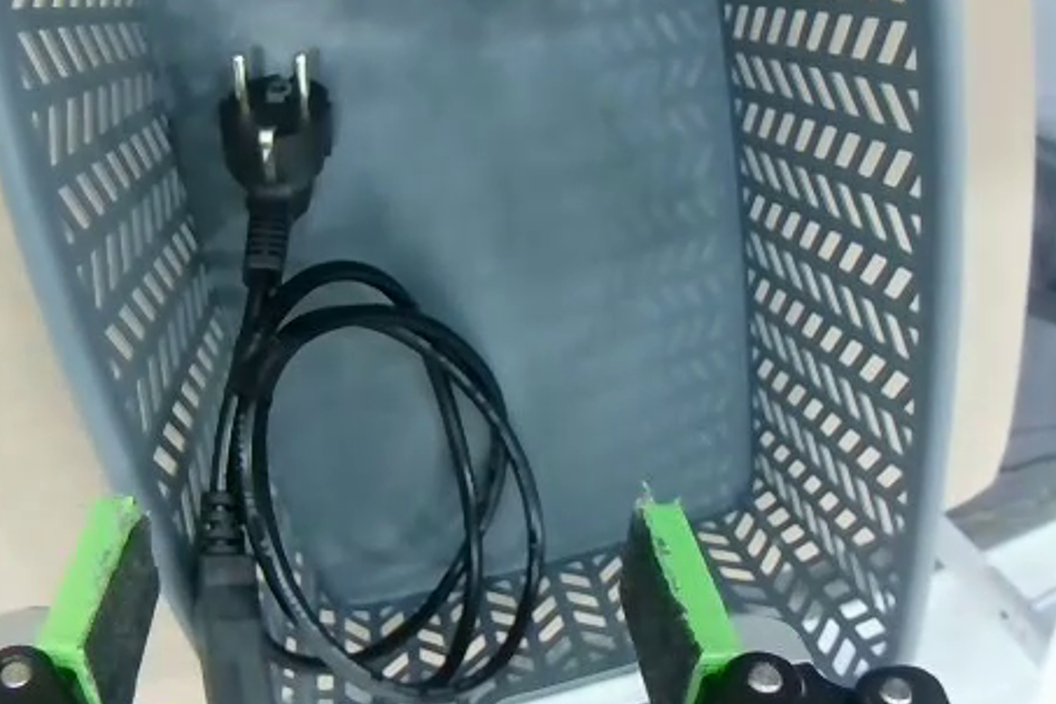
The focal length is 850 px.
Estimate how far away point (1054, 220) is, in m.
1.355
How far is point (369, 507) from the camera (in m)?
0.338
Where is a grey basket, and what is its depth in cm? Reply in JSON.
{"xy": [625, 5], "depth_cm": 29.0}
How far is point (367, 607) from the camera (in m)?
0.351
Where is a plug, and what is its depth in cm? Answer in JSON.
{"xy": [273, 117], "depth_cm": 24.4}
